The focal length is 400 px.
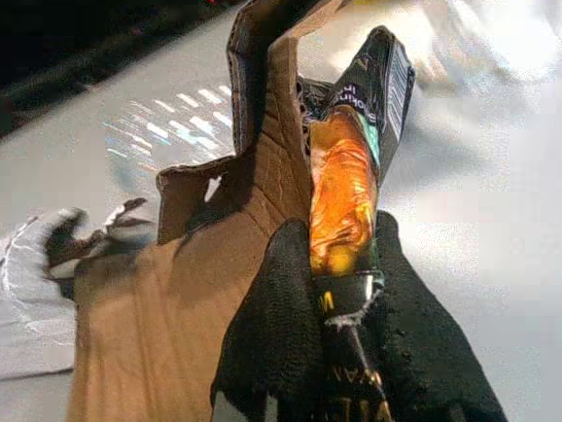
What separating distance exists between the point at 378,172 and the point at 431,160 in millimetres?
115

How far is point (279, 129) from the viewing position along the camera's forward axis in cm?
12.6

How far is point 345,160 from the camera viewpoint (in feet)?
0.251

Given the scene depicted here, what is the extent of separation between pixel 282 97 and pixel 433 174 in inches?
3.46

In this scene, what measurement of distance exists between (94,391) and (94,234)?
10.4 centimetres

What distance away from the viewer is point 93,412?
0.131 meters

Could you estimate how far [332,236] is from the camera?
0.070m

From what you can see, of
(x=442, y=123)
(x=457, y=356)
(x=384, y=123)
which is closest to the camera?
(x=457, y=356)

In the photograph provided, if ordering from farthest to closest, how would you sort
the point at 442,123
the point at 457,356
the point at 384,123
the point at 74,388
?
the point at 442,123
the point at 74,388
the point at 384,123
the point at 457,356

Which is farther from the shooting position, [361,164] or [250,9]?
[250,9]

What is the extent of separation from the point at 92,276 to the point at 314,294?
0.159 meters

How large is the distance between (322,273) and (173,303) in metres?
0.110

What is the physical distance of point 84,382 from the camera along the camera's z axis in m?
0.142

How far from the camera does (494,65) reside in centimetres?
22.1

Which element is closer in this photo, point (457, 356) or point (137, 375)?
point (457, 356)

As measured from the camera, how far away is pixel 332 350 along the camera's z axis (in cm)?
6.0

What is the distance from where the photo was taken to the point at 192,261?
0.171m

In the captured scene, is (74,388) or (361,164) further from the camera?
(74,388)

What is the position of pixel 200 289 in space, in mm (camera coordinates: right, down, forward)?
(-32, 31, 158)

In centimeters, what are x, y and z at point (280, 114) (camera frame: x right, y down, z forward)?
(0.0, -3.1, 12.5)

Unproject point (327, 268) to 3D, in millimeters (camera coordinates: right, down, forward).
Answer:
(8, 10, 67)

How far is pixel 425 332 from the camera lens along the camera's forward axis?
0.060 metres
